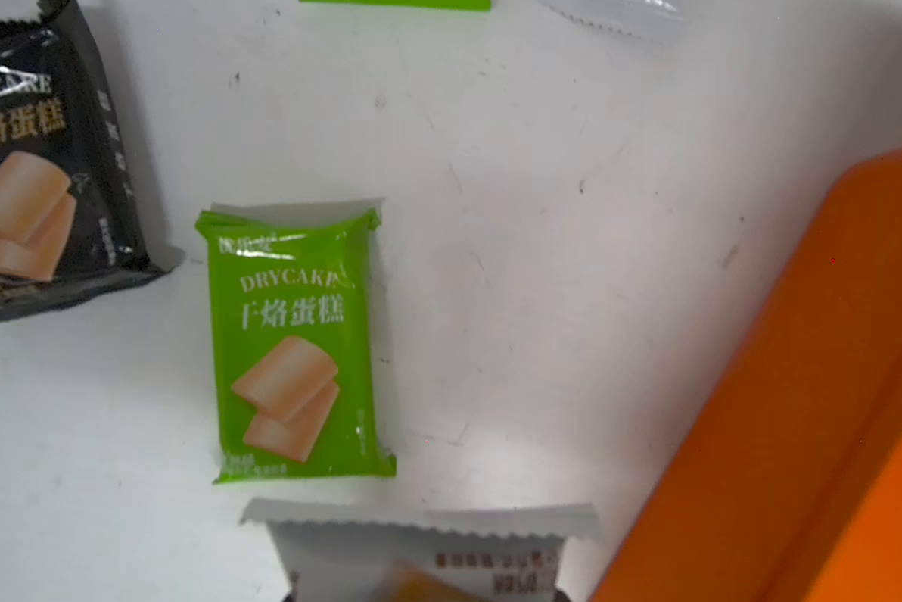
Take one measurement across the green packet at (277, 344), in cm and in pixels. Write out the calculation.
Actual size ~ 4.3 cm
Opposite edges: (214, 349), (368, 339)
Size in the image = sqrt((368 - 214)**2 + (349 - 339)**2) = 154 px
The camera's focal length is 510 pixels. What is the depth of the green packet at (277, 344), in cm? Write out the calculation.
Distance from the camera = focal length * actual size / size in the image = 510 * 4.3 / 154 = 14.2 cm
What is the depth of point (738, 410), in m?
0.145
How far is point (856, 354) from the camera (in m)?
0.119
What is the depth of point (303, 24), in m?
0.151
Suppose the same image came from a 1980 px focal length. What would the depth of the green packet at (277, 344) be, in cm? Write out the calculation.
Distance from the camera = focal length * actual size / size in the image = 1980 * 4.3 / 154 = 55.3 cm
